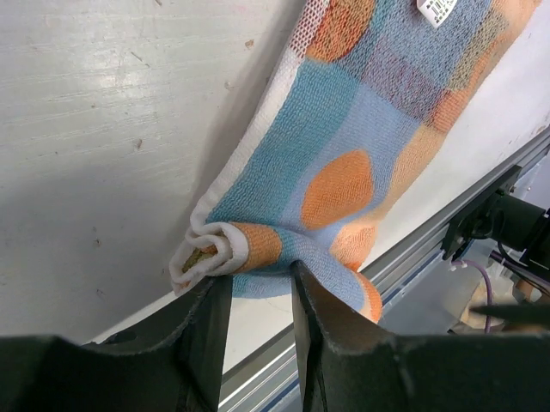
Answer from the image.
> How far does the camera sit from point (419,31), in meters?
0.146 m
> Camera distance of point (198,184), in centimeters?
12.5 cm
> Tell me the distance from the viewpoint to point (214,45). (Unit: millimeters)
104 mm
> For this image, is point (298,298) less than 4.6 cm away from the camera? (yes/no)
No
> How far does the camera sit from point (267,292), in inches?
6.6 in
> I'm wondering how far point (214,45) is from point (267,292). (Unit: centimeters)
11.3 cm
